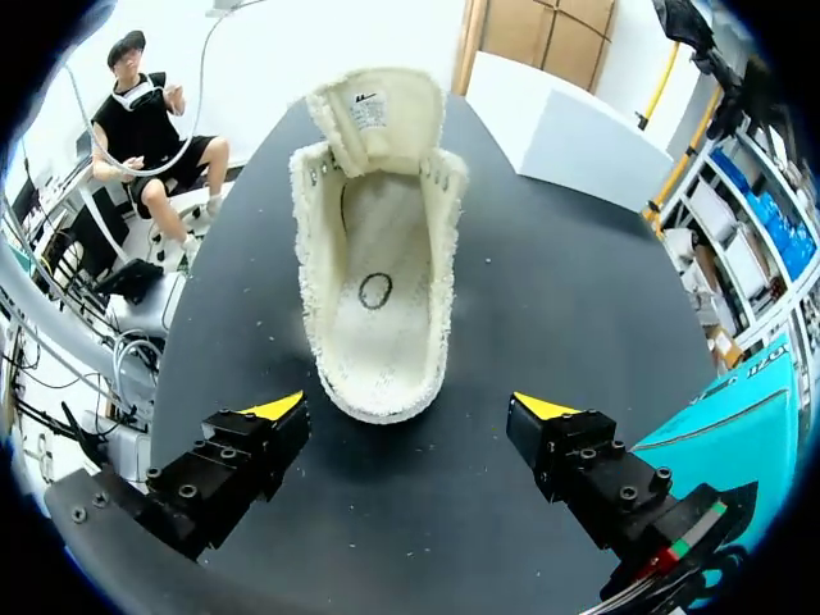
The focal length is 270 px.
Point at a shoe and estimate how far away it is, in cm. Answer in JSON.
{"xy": [388, 240], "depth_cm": 21.5}
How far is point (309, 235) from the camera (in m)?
0.125
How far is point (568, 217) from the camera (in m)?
0.292
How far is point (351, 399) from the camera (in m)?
0.115
